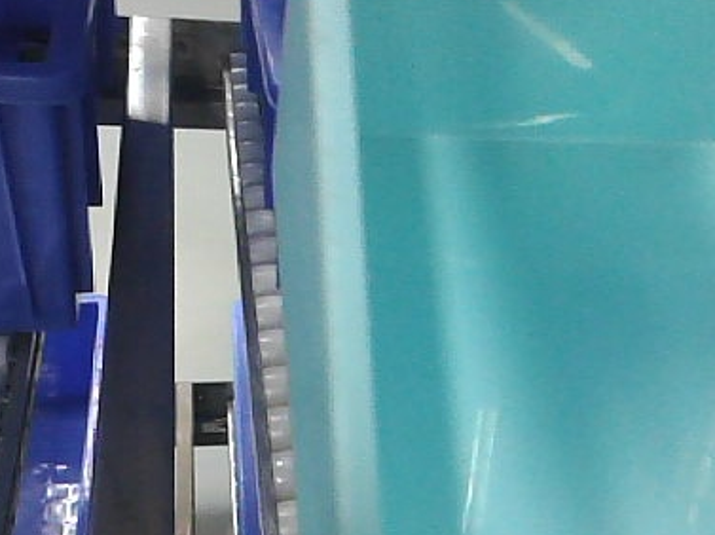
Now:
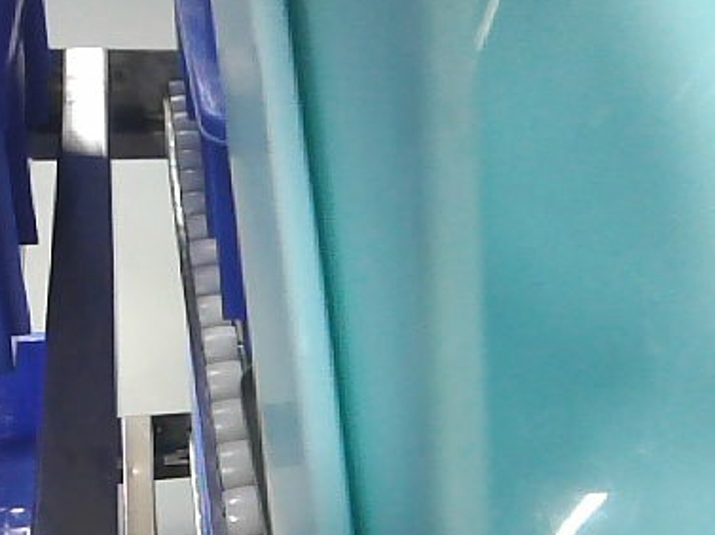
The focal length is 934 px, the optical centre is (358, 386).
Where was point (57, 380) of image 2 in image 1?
[119, 337]
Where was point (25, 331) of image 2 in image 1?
[88, 288]
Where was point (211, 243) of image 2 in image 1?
[268, 214]
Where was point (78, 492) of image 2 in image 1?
[137, 444]
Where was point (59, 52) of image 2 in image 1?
[125, 19]
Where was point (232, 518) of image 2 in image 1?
[278, 480]
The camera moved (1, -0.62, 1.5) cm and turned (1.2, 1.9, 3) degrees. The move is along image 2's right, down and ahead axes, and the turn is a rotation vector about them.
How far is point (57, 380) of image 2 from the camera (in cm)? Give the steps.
In image 1: (119, 337)
Lens distortion: small
Corrected for the turn = (119, 337) rotated by (-1.2, -1.9, -3) degrees = (84, 370)
Shift in x = 84 - 57 = 27 px
Pixels from centre = 84 - 358 = -274 px
Depth = (focal length * move right - pixels from centre * move ahead) / shift = (934 * 1 - (-274) * 1.5) / 27 = (934 - (-411)) / 27 = 1345 / 27 = 49.8 cm
